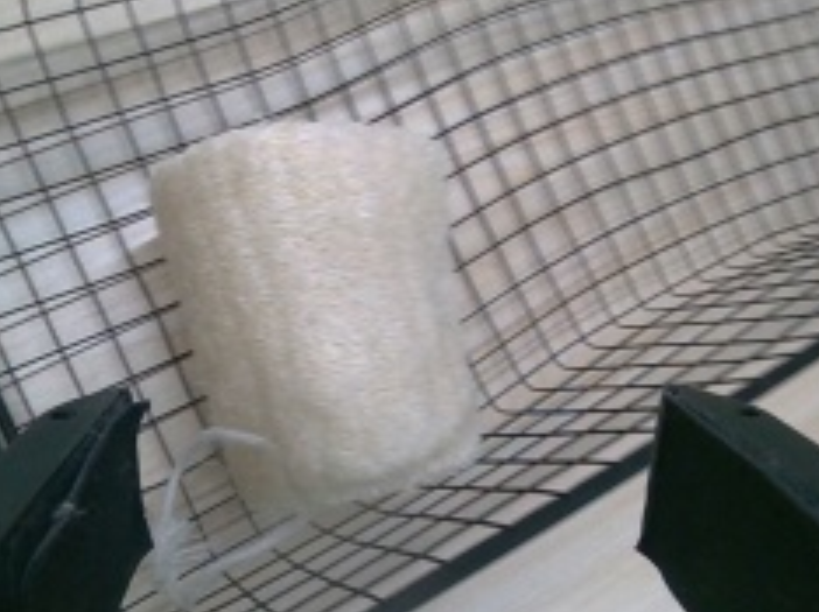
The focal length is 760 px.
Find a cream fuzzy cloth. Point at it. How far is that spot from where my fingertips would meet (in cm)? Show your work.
Where the fingertips would meet: pixel (387, 439), depth ≈ 11.4 cm
Cream fuzzy cloth: pixel (299, 204), depth ≈ 14.4 cm
Ahead = object depth - fingertip depth = 14.4 - 11.4 = 3.0 cm
Right of the fingertips ≈ -1.4 cm
Down from the fingertips ≈ -4.2 cm
Straight-line distance = √(ahead² + right² + down²) = √(3.0² + (-1.4)² + (-4.2)²) = 5.3 cm
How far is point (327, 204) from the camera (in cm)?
14.5
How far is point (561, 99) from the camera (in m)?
0.24
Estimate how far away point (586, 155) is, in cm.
24.6
